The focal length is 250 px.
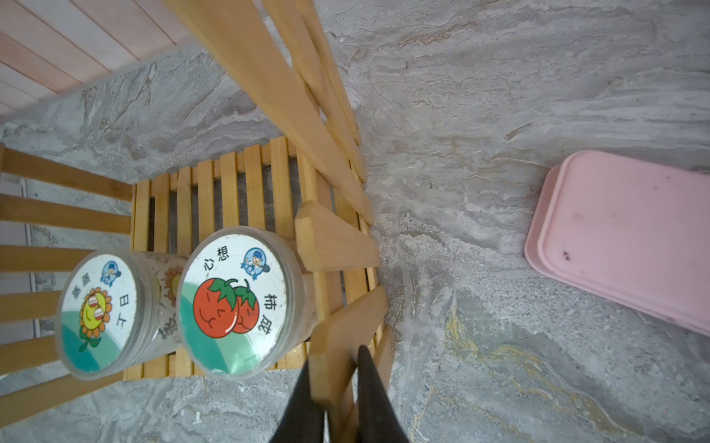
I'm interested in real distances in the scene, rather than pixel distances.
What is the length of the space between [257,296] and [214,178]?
0.18 metres

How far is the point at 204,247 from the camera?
0.536 ft

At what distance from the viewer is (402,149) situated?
0.817ft

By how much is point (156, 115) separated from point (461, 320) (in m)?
0.45

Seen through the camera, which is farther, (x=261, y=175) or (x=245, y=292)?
(x=261, y=175)

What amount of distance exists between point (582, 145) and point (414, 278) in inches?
6.90

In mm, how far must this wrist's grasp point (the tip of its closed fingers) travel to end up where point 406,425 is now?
169

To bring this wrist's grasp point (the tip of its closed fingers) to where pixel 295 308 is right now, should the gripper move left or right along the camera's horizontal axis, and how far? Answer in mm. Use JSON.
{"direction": "left", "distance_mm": 27}

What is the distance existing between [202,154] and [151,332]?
212 mm

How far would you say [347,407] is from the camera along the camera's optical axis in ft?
0.25

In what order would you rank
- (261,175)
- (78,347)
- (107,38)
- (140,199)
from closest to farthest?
1. (78,347)
2. (261,175)
3. (140,199)
4. (107,38)

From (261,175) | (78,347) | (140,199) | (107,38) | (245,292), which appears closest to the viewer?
(245,292)

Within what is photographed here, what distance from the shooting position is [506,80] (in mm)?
233

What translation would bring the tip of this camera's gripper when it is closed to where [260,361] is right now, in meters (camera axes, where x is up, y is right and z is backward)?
(-0.025, -0.046, -0.045)

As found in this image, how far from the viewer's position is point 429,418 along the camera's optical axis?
0.20 m

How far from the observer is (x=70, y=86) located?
1.509 ft

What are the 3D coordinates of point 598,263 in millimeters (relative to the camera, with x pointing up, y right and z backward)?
(-29, 175, -168)

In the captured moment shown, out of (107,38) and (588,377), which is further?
(107,38)

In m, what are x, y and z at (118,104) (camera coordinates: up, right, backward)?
(0.166, -0.345, -0.385)

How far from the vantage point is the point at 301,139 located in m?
0.09

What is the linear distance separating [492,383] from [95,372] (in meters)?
0.29

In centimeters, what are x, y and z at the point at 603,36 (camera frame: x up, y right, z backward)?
(14.9, 23.2, -21.8)

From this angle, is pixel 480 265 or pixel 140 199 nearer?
pixel 480 265

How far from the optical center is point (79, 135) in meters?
0.40

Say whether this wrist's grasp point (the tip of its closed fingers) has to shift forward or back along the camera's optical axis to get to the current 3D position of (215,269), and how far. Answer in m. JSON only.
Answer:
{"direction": "forward", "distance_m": 0.063}

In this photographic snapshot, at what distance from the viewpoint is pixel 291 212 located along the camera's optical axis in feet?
0.79

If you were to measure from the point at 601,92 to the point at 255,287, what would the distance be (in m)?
0.31
